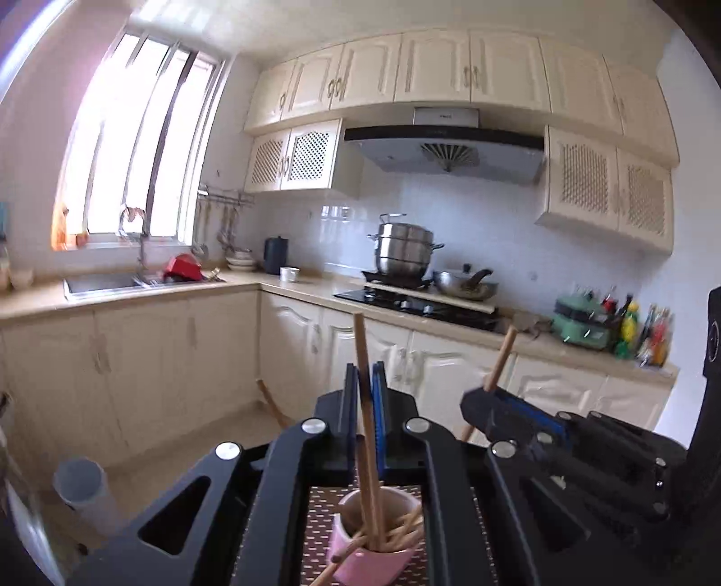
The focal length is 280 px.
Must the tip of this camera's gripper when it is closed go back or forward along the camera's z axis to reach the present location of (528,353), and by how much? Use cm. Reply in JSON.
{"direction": "forward", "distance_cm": 69.6}

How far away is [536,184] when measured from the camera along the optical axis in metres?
1.16

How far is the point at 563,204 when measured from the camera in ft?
2.95

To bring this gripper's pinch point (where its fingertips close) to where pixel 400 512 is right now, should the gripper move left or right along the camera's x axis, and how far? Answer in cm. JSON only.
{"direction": "right", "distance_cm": 3.2}

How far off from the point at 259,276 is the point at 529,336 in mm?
1427

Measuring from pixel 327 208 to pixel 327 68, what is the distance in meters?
0.95

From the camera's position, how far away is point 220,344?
1.17 meters

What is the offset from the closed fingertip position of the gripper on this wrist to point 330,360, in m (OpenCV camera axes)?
(-0.151, 0.227, 1.077)

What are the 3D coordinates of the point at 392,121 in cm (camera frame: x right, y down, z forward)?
(15.0, -96.3, 125.6)

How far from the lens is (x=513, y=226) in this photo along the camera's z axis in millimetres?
1272

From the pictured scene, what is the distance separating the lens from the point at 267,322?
53.40 inches

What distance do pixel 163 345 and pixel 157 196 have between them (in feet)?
3.24

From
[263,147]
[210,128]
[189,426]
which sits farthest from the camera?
[263,147]

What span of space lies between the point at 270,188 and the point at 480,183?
1.27 metres

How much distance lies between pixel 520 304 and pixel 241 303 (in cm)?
142.3

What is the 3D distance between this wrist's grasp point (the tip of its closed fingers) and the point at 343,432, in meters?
0.05

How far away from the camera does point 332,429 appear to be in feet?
0.26

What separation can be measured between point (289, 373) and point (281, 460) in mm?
1360

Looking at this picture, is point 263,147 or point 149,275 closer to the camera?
point 149,275

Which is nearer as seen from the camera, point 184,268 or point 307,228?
point 184,268

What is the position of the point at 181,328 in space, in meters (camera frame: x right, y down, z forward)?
(-0.753, 0.111, 0.960)

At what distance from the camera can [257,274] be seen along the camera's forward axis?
1616 mm

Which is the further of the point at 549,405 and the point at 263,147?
the point at 263,147

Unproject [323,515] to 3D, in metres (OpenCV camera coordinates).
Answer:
(-0.051, 0.268, 0.269)

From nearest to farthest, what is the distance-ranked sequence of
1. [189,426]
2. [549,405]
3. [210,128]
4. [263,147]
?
[549,405] → [189,426] → [210,128] → [263,147]

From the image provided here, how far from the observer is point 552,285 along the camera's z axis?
3.970ft

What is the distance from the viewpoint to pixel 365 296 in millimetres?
1284
